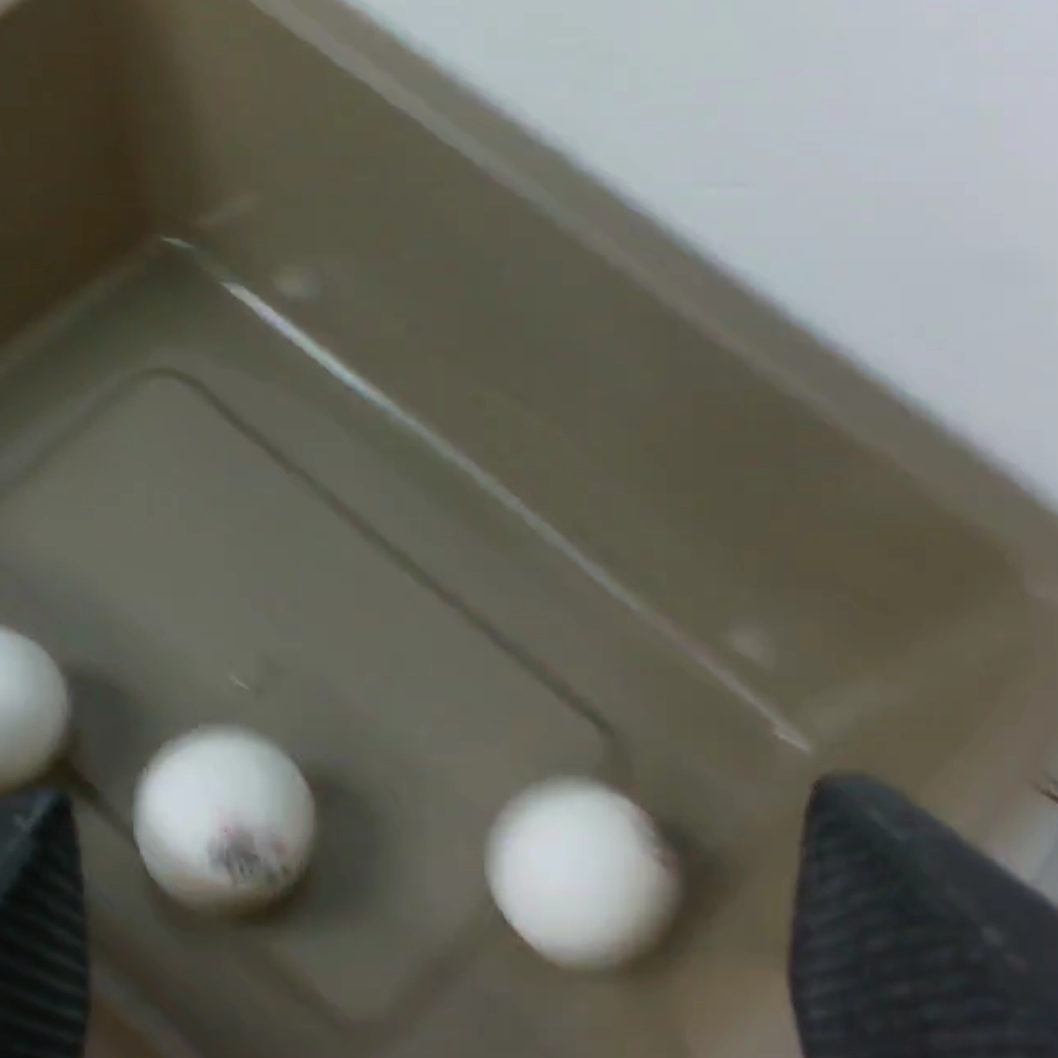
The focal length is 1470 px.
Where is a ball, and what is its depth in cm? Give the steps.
Pixel: (582, 865)
Opposite edges: (511, 802), (654, 945)
Apparent span = sqrt((654 - 511)^2 + (945 - 802)^2) = 202 px
Real span ≈ 4.1 cm
Distance = focal length * real span / apparent span = 1470 * 4.1 / 202 = 29.8 cm
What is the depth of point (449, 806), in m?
0.324
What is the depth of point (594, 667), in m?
0.334
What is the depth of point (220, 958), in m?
0.310
